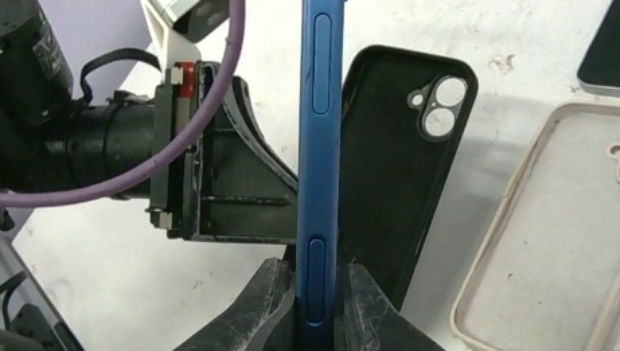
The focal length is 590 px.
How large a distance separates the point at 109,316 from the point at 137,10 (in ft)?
1.444

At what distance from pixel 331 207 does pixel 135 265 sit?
0.464 meters

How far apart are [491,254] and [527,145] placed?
73mm

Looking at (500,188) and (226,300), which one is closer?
(500,188)

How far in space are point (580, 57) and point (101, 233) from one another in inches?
18.63

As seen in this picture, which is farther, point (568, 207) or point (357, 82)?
point (357, 82)

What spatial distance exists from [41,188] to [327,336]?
288mm

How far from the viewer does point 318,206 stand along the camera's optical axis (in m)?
0.109

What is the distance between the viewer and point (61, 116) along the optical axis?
33.5cm

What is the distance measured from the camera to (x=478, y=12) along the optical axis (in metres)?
0.430

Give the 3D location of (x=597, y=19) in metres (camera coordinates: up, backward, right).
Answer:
(0.097, -0.361, 0.180)

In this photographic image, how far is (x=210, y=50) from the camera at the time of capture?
26.28 inches

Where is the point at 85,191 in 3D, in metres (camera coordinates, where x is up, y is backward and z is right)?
(-0.008, -0.301, -0.115)

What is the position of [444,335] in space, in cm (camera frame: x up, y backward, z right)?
(-8.8, -31.7, 7.4)

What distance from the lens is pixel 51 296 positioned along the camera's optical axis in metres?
0.601

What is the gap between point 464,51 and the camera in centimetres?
41.7

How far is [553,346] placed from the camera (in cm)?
27.6

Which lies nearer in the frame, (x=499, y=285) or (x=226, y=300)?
(x=499, y=285)

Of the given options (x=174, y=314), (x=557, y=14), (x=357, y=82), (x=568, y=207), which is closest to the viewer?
(x=568, y=207)

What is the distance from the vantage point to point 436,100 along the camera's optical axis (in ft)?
1.048

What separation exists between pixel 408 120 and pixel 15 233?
615 millimetres

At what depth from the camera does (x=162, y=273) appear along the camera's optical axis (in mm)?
505

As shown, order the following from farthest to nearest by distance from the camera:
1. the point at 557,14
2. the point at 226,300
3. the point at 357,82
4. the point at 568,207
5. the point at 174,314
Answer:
the point at 174,314 > the point at 226,300 > the point at 557,14 > the point at 357,82 > the point at 568,207
